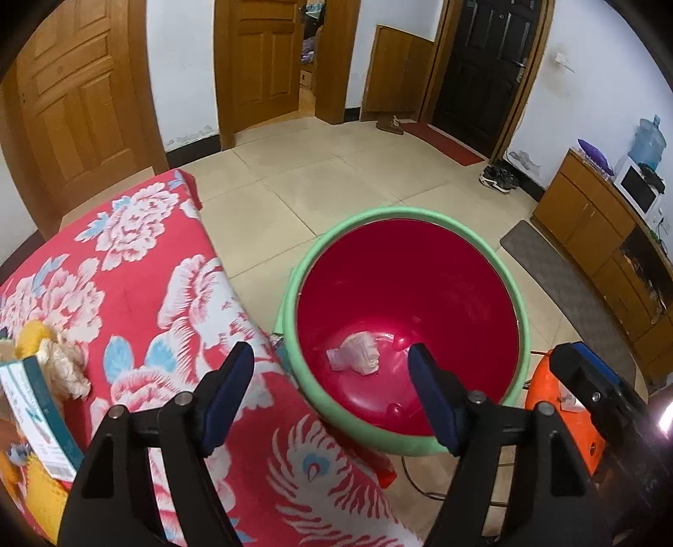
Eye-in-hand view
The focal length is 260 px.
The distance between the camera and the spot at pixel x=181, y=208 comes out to 23 centimetres.
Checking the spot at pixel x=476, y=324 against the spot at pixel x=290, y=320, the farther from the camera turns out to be the spot at pixel x=476, y=324.
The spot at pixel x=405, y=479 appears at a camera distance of 48 centimetres.
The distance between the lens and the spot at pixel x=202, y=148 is 128 centimetres.
